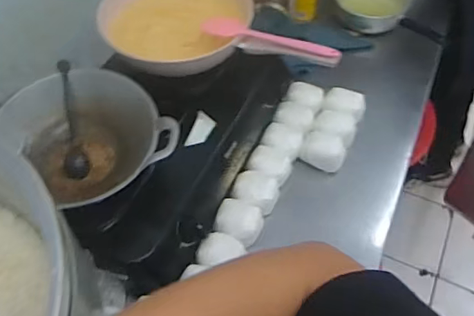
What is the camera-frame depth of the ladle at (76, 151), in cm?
87.0
